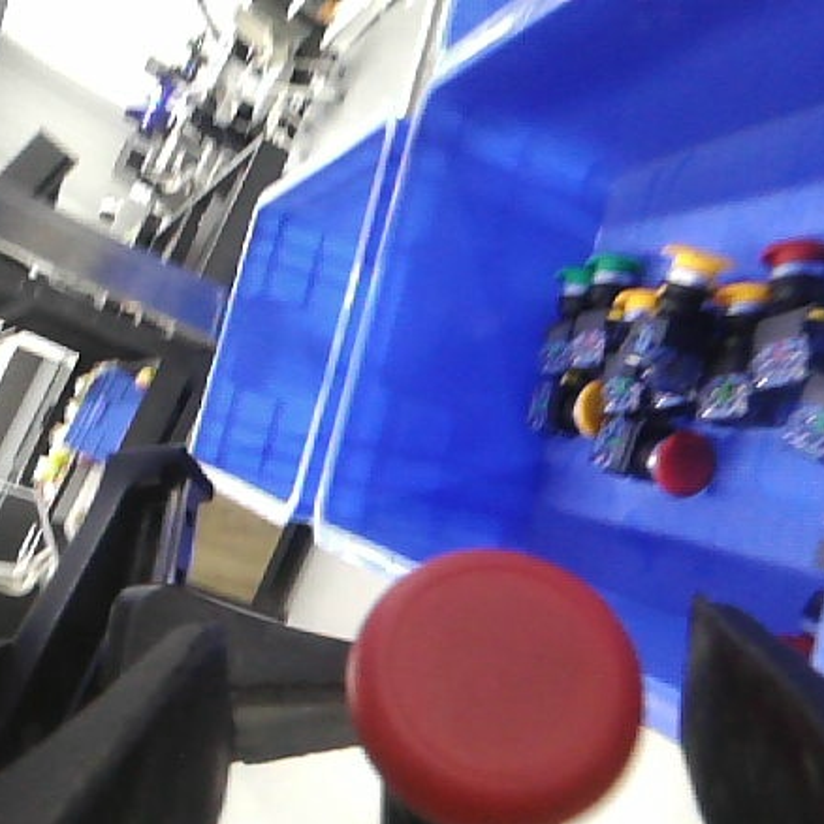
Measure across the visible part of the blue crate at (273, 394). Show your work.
True size ≈ 31.1 cm
Edge pixels: (246, 499), (333, 158)
Size in the image = √((333 − 246)² + (499 − 158)²) = 352 px
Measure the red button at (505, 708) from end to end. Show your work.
True size ≈ 3.6 cm
Edge pixels: (415, 573), (576, 814)
Size in the image = √((576 − 415)² + (814 − 573)²) = 290 px
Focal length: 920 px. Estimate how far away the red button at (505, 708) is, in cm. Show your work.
Depth = focal length × true size ÷ size in the image = 920 × 3.6 ÷ 290 = 11.4 cm
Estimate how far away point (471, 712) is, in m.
0.114
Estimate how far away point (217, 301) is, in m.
1.046
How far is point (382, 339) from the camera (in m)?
0.617
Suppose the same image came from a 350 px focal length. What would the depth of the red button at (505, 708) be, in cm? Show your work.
Depth = focal length × true size ÷ size in the image = 350 × 3.6 ÷ 290 = 4.3 cm
